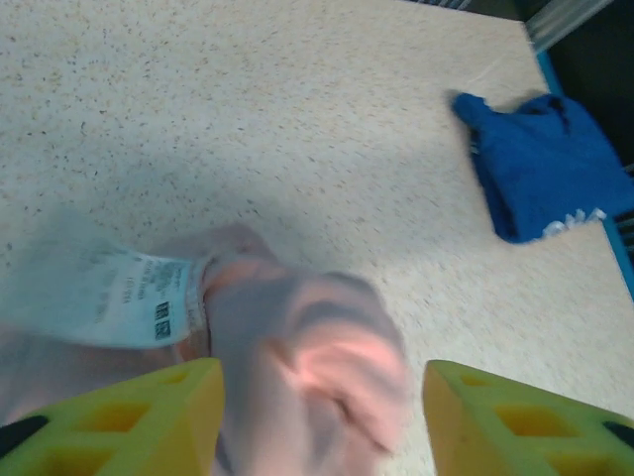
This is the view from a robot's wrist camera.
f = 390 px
Tell me the sideways distance I'd have to cover to line up with the white tag @ [130, 298]. Answer: left by 132 millimetres
How far does the hand need to go straight ahead to be even with the white tag @ [130, 298]? Answer: approximately 146 millimetres
